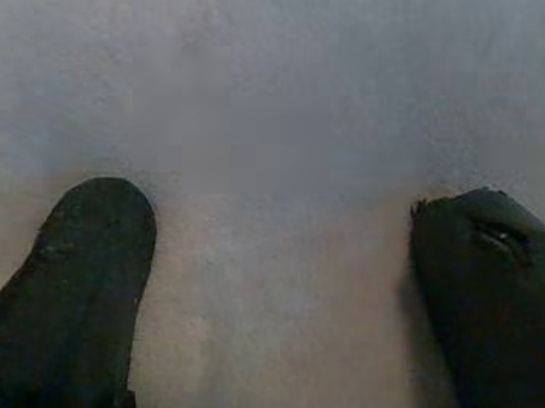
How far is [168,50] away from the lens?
111mm

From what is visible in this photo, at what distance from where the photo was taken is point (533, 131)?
0.113 m

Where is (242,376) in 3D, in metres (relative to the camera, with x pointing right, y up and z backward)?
(-0.004, -0.025, -0.092)

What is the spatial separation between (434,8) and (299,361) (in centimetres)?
6.9

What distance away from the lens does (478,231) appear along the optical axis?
0.085 meters

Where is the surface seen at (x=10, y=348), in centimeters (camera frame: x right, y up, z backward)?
(-2.6, -1.5, -6.3)

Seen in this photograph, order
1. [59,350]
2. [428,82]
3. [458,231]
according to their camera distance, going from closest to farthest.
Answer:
[59,350] → [458,231] → [428,82]

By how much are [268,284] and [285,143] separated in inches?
0.96

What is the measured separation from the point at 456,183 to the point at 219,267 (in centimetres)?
4.3

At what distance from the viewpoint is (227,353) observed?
0.307ft

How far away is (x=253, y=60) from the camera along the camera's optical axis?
0.110 m

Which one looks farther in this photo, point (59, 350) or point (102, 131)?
point (102, 131)

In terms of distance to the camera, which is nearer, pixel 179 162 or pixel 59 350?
pixel 59 350

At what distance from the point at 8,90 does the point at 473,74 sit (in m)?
0.082

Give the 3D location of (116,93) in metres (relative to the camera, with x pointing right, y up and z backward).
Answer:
(-0.027, 0.019, -0.109)

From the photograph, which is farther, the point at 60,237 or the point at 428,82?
the point at 428,82

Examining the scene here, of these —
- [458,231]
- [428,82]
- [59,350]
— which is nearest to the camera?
[59,350]

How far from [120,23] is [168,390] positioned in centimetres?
6.4

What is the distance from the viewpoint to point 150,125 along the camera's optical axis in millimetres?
108

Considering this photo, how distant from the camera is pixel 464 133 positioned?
4.37 inches

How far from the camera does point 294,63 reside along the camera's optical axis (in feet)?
0.362

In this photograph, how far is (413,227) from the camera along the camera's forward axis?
0.104 meters
